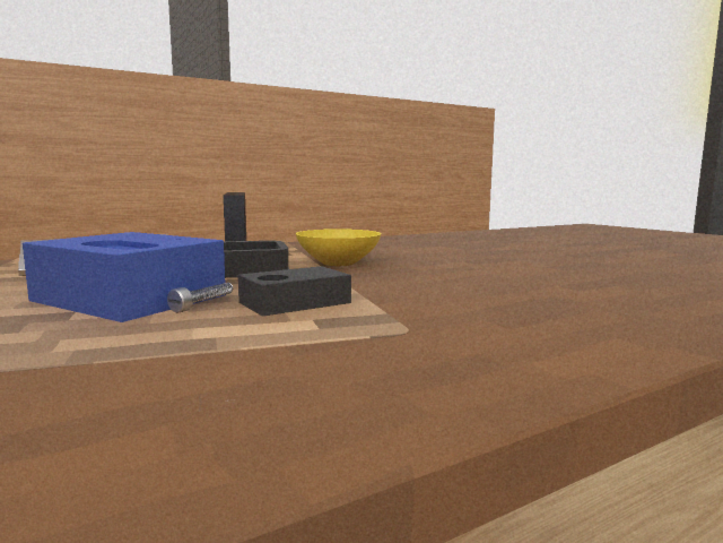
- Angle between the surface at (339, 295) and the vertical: 0°
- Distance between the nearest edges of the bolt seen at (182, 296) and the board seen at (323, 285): 0.010 m
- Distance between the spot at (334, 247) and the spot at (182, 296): 0.177 m
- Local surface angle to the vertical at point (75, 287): 0°
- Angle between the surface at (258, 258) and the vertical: 0°
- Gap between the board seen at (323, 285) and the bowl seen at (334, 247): 0.087 m
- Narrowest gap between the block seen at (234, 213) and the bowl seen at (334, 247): 0.065 m
